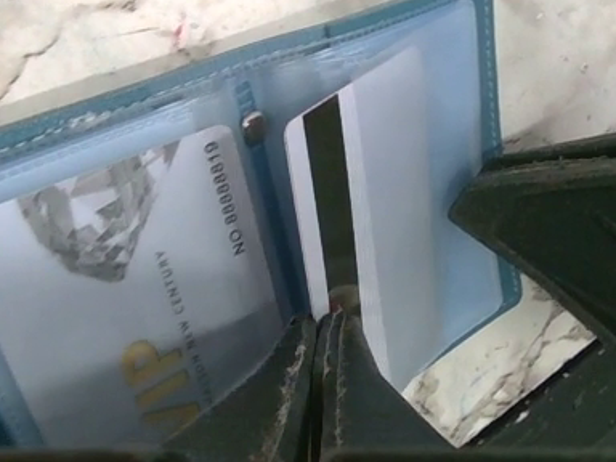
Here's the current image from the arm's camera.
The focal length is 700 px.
lens-to-silvery-grey credit card near (387,186) distance (inches):
6.5
direct distance the silvery-grey credit card near (387,186)–the spot at (368,183) (inches):
0.3
dist the spot at (281,406) to the spot at (4,363) (inches):
2.5
the spot at (425,225) ↔ the spot at (26,135) distance (inches):
3.8
viewer distance to the spot at (425,225) (inches):
7.1
